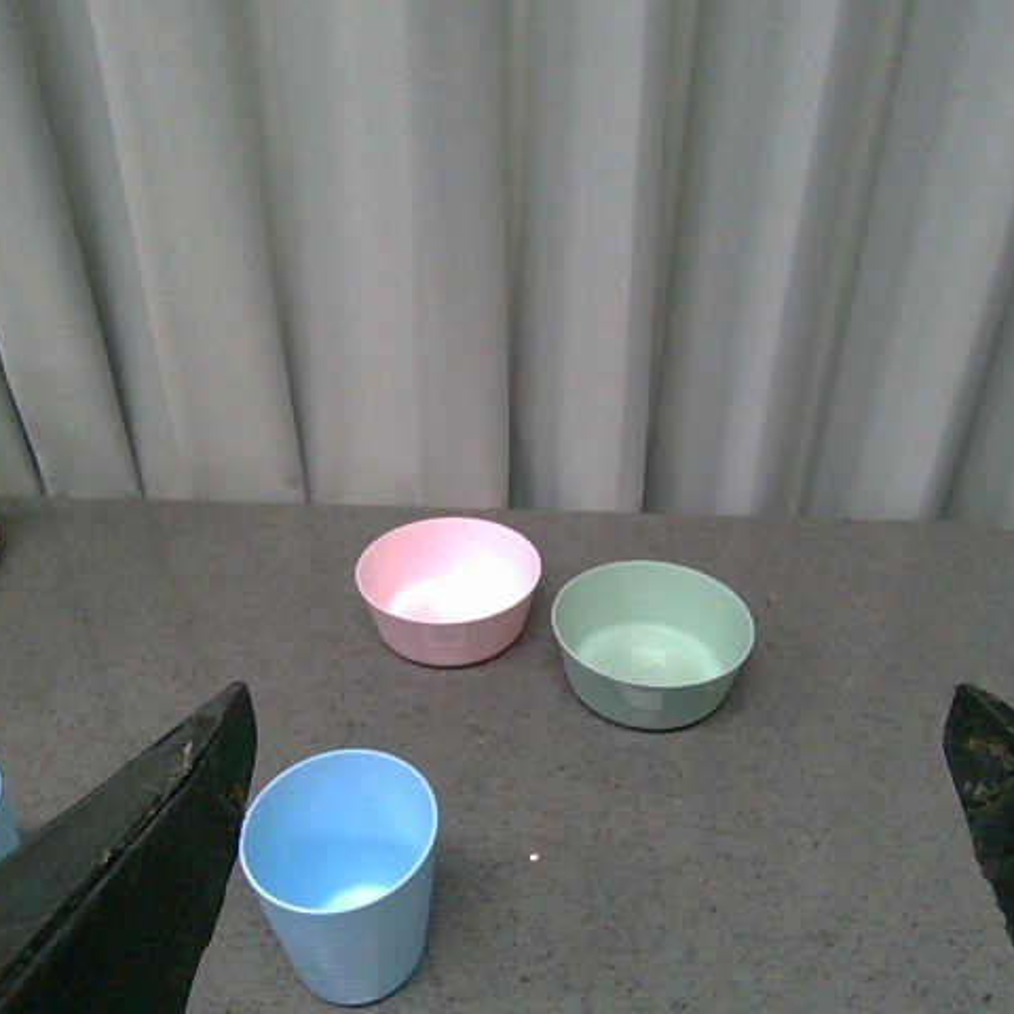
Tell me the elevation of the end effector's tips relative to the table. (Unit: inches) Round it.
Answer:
11 in.
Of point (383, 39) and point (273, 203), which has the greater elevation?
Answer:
Point (383, 39).
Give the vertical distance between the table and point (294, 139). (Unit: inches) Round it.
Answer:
11 in.
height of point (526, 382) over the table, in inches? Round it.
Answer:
4 in.
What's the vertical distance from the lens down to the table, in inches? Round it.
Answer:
14 in.
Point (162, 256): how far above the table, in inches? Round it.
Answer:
8 in.
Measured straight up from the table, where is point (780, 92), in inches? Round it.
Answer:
12 in.
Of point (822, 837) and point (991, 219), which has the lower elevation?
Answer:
Point (822, 837).
